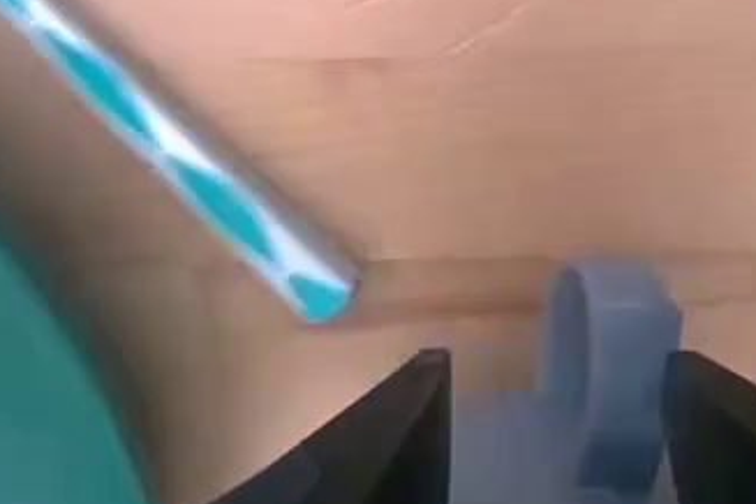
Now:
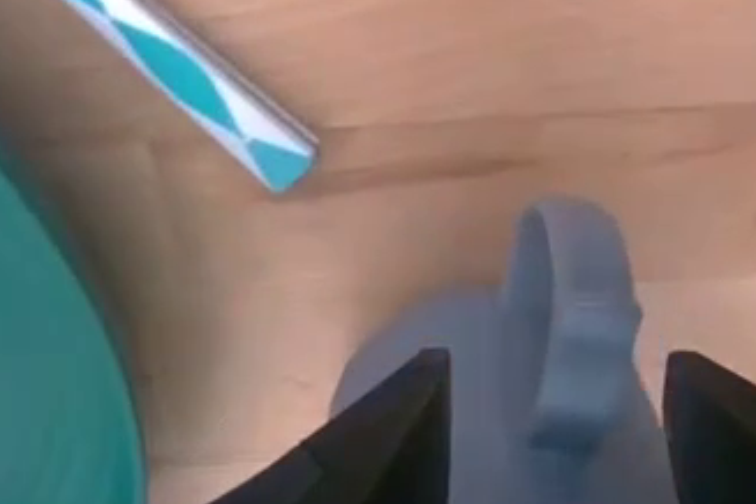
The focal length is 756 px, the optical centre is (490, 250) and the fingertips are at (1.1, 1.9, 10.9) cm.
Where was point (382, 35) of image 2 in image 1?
[428, 174]
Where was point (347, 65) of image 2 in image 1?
[392, 201]
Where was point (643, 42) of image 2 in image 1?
[691, 188]
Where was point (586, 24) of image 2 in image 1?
[633, 169]
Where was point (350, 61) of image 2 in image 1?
[394, 197]
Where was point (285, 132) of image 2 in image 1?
[326, 265]
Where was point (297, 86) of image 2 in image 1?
[340, 220]
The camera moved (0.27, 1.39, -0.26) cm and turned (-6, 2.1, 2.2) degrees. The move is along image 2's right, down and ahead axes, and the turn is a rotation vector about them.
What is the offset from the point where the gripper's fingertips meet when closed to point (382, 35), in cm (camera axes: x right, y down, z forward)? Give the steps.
Same point in image 1: (428, 174)
Lens distortion: small
With the camera's turn undone = (428, 174) rotated by (6, -2.1, -2.2) degrees = (394, 95)
Shift in y = 95 - 35 = 60 px
Pixels from centre = 95 - 250 = -155 px
Depth = (focal length * move down - pixels from centre * move ahead) / shift = (756 * 1.39 - (-155) * (-0.26)) / 60 = (1050.84 - 40.3) / 60 = 1010.54 / 60 = 16.8 cm
Right of the camera = (x - centre x) * depth / focal length = (382 - 490) * 16.8 / 756 = -2.4 cm
Down from the camera = (y - centre y) * depth / focal length = (35 - 250) * 16.8 / 756 = -4.8 cm
From the fingertips = (right, down, depth) - fingertips = (-2.4, -4.8, 16.8) - (1.1, 1.9, 10.9) = (-3.5, -6.7, 5.9) cm
Between the fingers? no
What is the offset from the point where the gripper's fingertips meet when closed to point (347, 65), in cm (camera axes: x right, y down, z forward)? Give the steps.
Same point in image 1: (392, 201)
Lens distortion: small
With the camera's turn undone = (392, 201) rotated by (6, -2.1, -2.2) degrees = (359, 125)
Shift in y = 125 - 65 = 60 px
Pixels from centre = 125 - 250 = -125 px
Depth = (focal length * move down - pixels from centre * move ahead) / shift = (756 * 1.39 - (-125) * (-0.26)) / 60 = (1050.84 - 32.5) / 60 = 1018.34 / 60 = 17.0 cm
Right of the camera = (x - centre x) * depth / focal length = (347 - 490) * 17.0 / 756 = -3.2 cm
Down from the camera = (y - centre y) * depth / focal length = (65 - 250) * 17.0 / 756 = -4.2 cm
From the fingertips = (right, down, depth) - fingertips = (-3.2, -4.2, 17.0) - (1.1, 1.9, 10.9) = (-4.3, -6.1, 6.1) cm
Between the fingers? no
